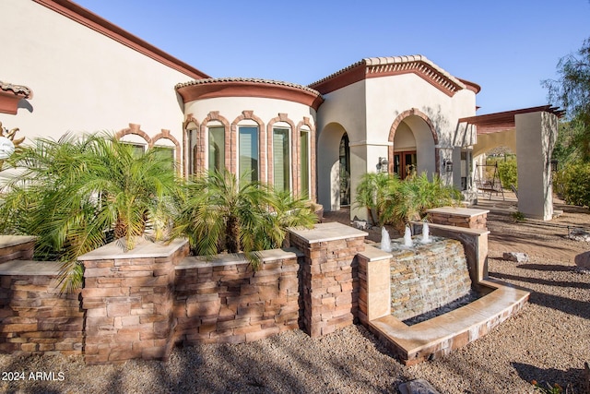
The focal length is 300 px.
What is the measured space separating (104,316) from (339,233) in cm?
298

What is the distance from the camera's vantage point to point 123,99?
934 cm

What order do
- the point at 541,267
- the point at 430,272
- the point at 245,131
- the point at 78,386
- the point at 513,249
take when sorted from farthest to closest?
the point at 245,131, the point at 513,249, the point at 541,267, the point at 430,272, the point at 78,386

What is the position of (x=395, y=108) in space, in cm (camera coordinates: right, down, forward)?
(410, -360, 1203)

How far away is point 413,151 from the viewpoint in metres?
15.6

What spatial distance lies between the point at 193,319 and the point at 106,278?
1099 millimetres

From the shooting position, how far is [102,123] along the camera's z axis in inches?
345

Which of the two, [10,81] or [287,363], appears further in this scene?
[10,81]

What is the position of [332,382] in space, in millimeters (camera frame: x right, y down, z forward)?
(396, 1964, 3137)

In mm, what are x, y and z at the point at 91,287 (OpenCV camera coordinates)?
(-2213, 983, 3221)

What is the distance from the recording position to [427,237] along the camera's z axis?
6266 millimetres

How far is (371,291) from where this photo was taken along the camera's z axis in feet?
13.3

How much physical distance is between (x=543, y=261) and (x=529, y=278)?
4.80 feet

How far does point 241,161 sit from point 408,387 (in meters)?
9.14

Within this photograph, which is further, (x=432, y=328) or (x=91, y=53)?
(x=91, y=53)

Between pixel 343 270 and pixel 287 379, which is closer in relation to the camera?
pixel 287 379

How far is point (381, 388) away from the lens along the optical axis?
3066mm

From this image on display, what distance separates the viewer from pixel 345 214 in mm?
13555

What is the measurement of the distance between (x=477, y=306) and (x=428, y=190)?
516cm

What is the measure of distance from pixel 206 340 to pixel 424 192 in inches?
296

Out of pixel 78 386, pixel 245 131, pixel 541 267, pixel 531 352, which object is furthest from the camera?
pixel 245 131

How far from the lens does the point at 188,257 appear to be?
12.7 ft

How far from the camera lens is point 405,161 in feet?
52.5
